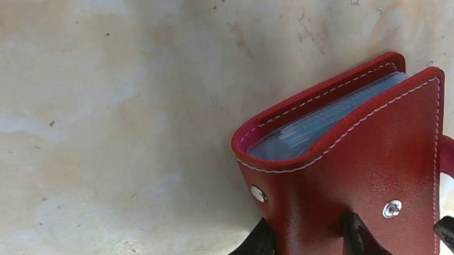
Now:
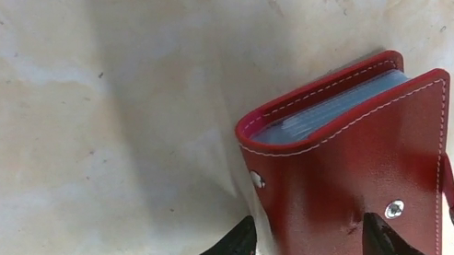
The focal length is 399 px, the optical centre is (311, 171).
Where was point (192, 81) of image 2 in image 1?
[154, 125]
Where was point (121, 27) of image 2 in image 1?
[72, 75]
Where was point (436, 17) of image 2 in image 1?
[422, 53]
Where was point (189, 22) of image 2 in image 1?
[149, 67]
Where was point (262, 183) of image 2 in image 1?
moved
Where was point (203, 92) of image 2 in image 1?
[166, 136]
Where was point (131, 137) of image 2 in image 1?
[87, 183]
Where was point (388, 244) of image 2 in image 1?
on the gripper
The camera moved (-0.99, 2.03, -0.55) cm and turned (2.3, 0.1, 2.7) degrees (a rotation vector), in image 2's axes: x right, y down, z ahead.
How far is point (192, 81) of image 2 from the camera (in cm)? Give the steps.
Match in image 1: (154, 125)
Lens distortion: small
Corrected for the turn = (154, 125) rotated by (-2.3, -0.1, -2.7) degrees = (152, 149)
Shift in y = 149 - 81 = 68 px
Pixels from centre = 149 - 171 = -22 px
Depth = (focal length * move down - pixels from centre * move ahead) / shift = (399 * 2.03 - (-22) * (-0.55)) / 68 = (809.97 - 12.1) / 68 = 797.87 / 68 = 11.7 cm
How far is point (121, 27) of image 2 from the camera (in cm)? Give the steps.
Match in image 1: (72, 75)
Lens distortion: small
Corrected for the turn = (72, 75) rotated by (-2.3, -0.1, -2.7) degrees = (69, 103)
Shift in y = 103 - 27 = 76 px
Pixels from centre = 103 - 171 = -68 px
Depth = (focal length * move down - pixels from centre * move ahead) / shift = (399 * 2.03 - (-68) * (-0.55)) / 76 = (809.97 - 37.4) / 76 = 772.57 / 76 = 10.2 cm
